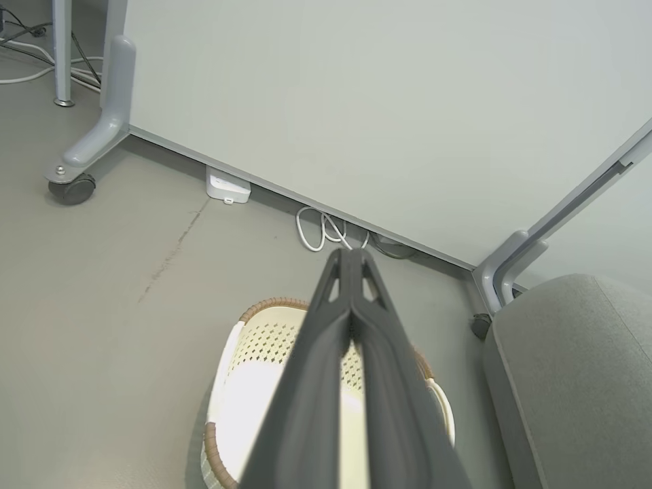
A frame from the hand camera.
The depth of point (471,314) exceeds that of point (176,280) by twenty-nine centimetres.
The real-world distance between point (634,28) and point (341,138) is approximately fifty-six centimetres.
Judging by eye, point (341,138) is sixty-eight centimetres from the camera.
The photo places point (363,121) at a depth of sixty-five centimetres.
